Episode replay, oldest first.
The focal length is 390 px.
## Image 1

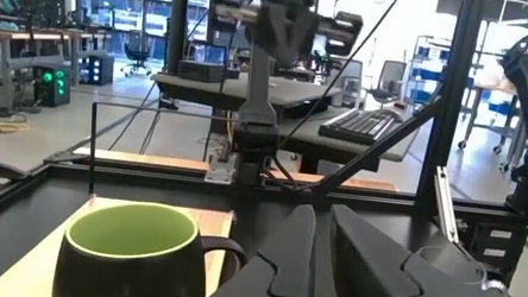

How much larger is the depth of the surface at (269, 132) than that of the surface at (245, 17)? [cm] By about 26.0 centimetres.
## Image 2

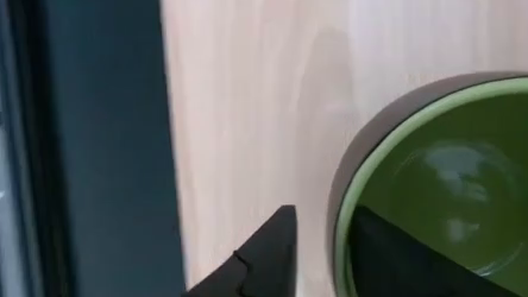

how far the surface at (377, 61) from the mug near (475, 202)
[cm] Straight line: 8.6 centimetres.
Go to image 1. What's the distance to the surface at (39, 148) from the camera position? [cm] Roughly 336.6 centimetres.
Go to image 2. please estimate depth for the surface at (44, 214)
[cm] It's roughly 29.7 centimetres from the lens.
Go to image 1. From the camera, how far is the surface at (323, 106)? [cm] I'd estimate 141.5 centimetres.
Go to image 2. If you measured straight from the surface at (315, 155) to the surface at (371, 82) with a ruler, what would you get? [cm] They're about 4.7 centimetres apart.
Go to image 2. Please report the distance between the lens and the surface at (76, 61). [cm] Approximately 30.3 centimetres.
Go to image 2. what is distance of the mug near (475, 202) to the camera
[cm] Depth: 13.9 centimetres.
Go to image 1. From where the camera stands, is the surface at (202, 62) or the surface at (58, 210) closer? The surface at (58, 210) is the nearer one.
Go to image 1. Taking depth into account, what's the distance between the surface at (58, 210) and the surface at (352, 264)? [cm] Close to 63.2 centimetres.
